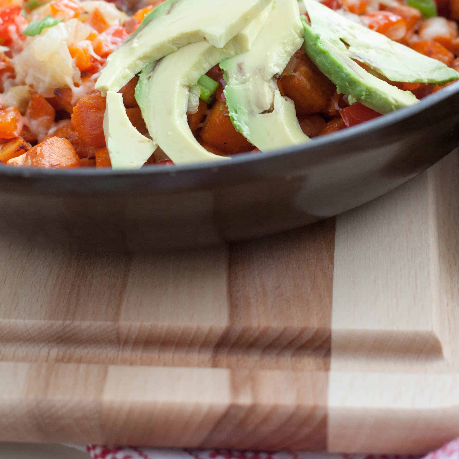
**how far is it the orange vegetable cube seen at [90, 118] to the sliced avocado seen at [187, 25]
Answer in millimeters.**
about 55 millimeters

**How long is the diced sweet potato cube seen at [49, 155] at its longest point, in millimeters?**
about 26 millimeters

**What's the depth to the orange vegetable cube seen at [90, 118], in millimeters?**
about 507 millimeters

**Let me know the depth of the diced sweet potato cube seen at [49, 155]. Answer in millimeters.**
about 501 millimeters

